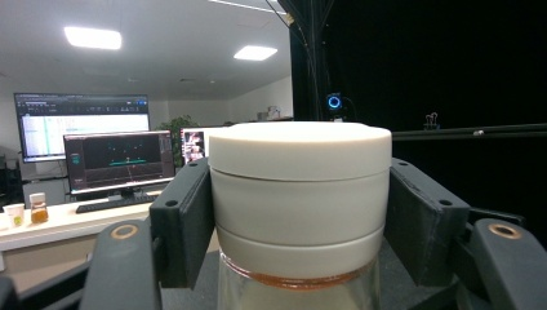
Q1. Out of the spot at pixel [13, 239] and the matt white plastic lid at [299, 169], which is closer in?
A1. matt white plastic lid at [299, 169]

Q2. Does the spot at pixel [152, 163] lie beyond 2.9 m of the camera? (Y/N)
A2. N

